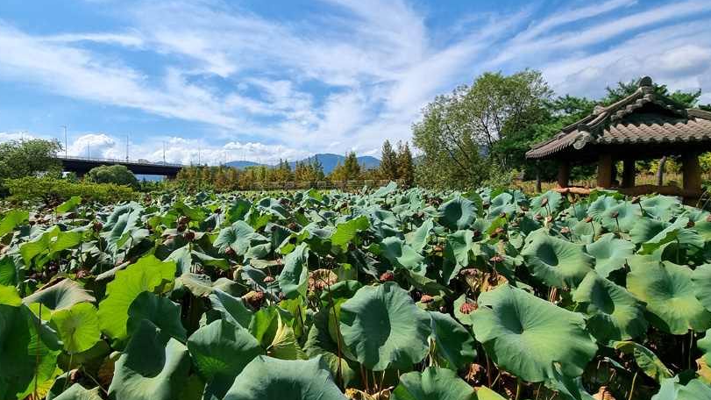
Prompt: the green lotus leaf at (530, 334) further than 2 meters from cam
Yes or no?
Response: No

Prompt: Along the viewing direction, how far away is point (386, 314), in m?
Response: 1.51 meters

Prompt: dist the green lotus leaf at (530, 334) to point (657, 316), in m?
Response: 0.48 meters

